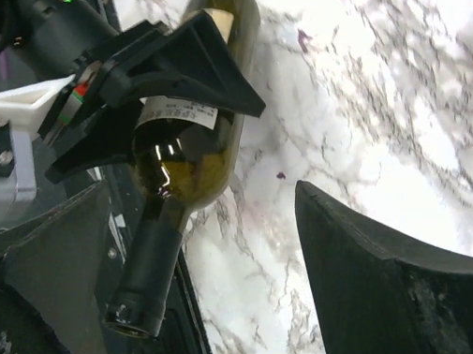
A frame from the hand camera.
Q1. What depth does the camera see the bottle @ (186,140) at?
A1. 0.222 m

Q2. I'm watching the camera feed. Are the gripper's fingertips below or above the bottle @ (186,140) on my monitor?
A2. Below

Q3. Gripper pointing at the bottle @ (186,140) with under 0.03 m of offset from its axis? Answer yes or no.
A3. No

